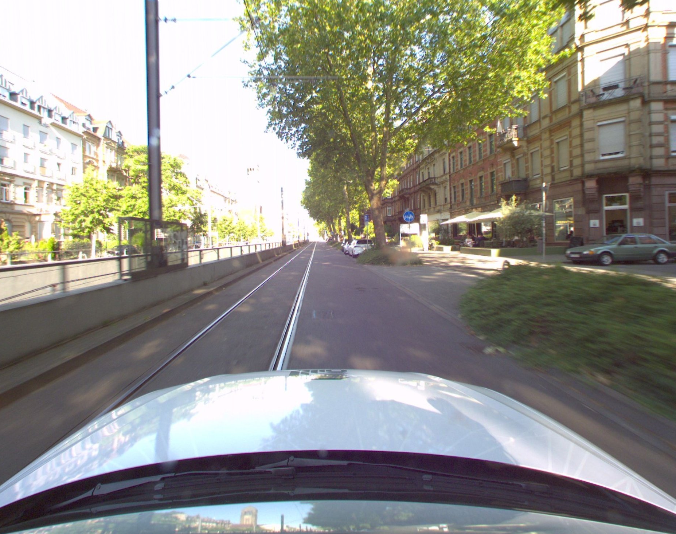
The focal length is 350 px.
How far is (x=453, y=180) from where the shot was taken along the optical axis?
137 feet

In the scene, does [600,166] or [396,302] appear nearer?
[396,302]

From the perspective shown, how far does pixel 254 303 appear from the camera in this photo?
8.22m

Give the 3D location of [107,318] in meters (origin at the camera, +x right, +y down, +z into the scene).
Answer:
(-3.84, 0.84, 5.70)

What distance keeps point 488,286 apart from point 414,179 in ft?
176

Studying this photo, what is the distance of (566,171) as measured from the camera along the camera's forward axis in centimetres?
2332

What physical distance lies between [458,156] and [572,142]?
59.9 feet

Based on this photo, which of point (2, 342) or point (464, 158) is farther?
point (464, 158)

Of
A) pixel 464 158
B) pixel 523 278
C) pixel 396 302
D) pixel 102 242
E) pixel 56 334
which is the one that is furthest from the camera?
pixel 102 242

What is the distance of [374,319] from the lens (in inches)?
265

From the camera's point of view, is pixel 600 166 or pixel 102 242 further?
pixel 102 242

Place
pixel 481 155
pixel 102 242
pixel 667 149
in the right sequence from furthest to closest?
pixel 102 242 → pixel 481 155 → pixel 667 149

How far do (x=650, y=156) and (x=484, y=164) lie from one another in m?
15.2

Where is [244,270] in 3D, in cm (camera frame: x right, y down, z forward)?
(-418, 13, 1547)

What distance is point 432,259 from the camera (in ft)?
66.9

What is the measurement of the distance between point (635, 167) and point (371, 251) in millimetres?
14548

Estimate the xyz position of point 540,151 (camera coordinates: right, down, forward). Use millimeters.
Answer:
(14505, -8255, 25905)

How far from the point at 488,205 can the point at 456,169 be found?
8739 millimetres

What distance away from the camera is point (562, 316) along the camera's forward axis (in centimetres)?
463

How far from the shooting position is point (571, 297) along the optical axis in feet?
16.5

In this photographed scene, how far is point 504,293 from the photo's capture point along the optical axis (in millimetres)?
5744

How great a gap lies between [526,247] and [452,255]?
13.0ft

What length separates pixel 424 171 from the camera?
2066 inches
